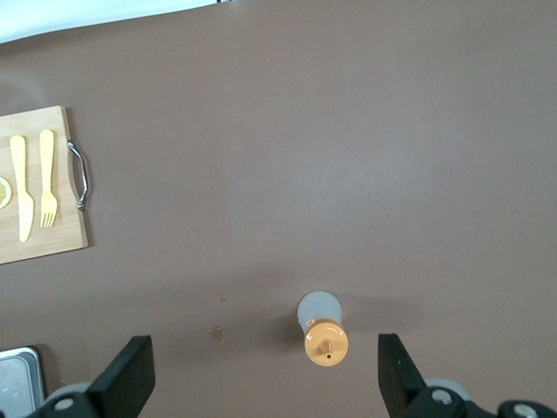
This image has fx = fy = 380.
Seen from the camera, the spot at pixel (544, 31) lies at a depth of 603 mm.
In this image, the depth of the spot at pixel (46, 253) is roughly 631 mm.
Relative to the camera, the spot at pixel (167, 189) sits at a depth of 636 mm.
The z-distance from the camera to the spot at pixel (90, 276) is 641 mm.
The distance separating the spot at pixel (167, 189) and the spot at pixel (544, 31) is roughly 677 mm.
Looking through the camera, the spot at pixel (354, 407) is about 615 mm away.
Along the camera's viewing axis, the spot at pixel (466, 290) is 607 mm out.
